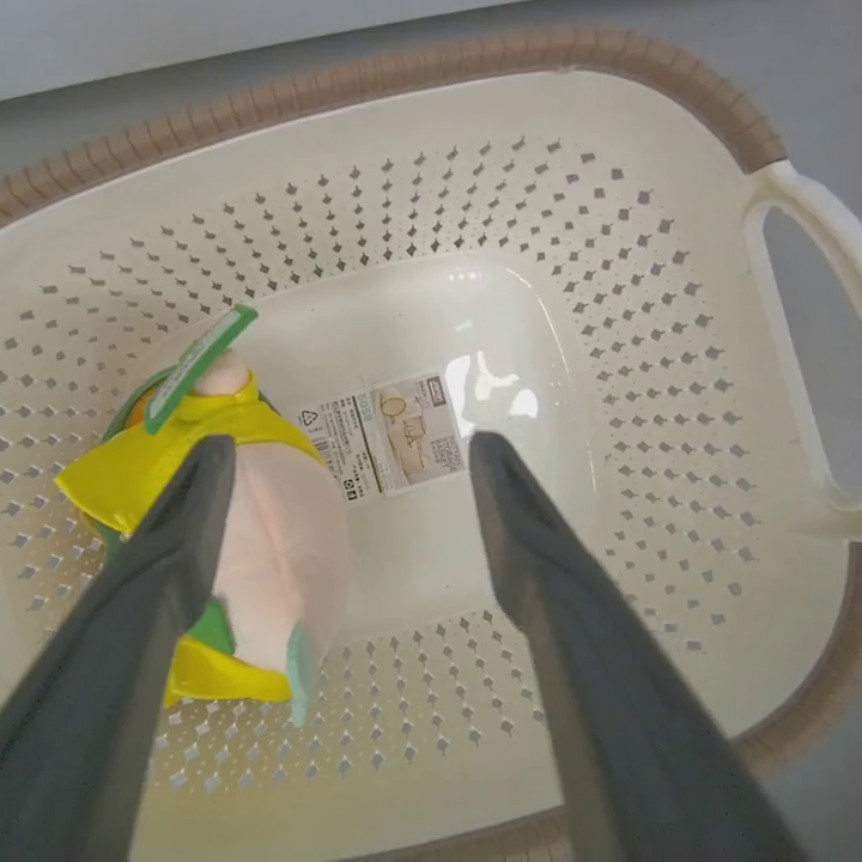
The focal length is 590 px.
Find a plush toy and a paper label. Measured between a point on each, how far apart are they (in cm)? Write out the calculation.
Plush toy: pixel (274, 540), depth ≈ 17.5 cm
Paper label: pixel (390, 435), depth ≈ 32.6 cm
Offset in the image plane ≈ 4.9 cm
Depth offset = 32.6 - 17.5 = 15.1 cm
Distance = √(offset in the image plane² + depth offset²) = √(4.9² + 15.1²) = 15.9 cm
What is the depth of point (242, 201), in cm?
22.6
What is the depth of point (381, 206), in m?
0.251
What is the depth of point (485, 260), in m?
0.313
